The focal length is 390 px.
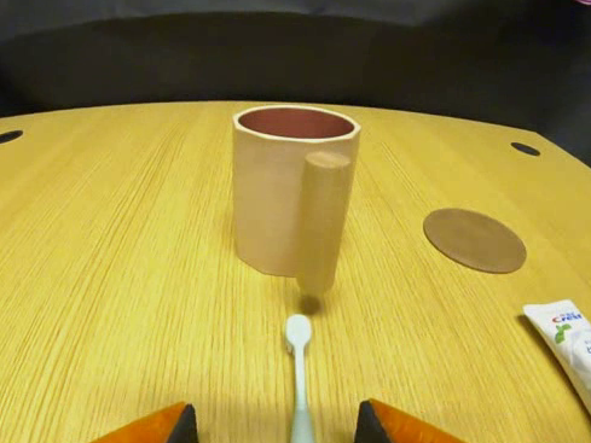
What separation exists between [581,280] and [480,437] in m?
0.197

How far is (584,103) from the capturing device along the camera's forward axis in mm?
588

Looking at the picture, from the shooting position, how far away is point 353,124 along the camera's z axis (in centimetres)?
21.4

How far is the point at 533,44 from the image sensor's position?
0.533m

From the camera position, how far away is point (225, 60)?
1.813 feet

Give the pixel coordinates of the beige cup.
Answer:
[291,191]

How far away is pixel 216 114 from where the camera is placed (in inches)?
21.19

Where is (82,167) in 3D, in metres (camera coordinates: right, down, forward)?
(-0.225, -0.071, 0.366)

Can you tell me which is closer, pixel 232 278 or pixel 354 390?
pixel 354 390

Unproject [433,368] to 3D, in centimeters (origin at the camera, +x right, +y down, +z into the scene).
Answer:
(7.1, 8.4, 17.5)

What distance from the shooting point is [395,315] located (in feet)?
0.684

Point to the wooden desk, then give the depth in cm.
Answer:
[19,285], 20.2 cm

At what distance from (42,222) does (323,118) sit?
0.235m

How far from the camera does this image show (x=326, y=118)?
23.2 centimetres

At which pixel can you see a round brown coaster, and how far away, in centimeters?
[474,240], 28.7 centimeters

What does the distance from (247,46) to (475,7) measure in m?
0.386

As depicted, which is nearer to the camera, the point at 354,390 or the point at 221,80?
the point at 354,390

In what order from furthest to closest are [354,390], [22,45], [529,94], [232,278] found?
[529,94]
[22,45]
[232,278]
[354,390]

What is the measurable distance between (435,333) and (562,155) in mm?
586

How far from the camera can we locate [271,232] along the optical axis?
0.724ft
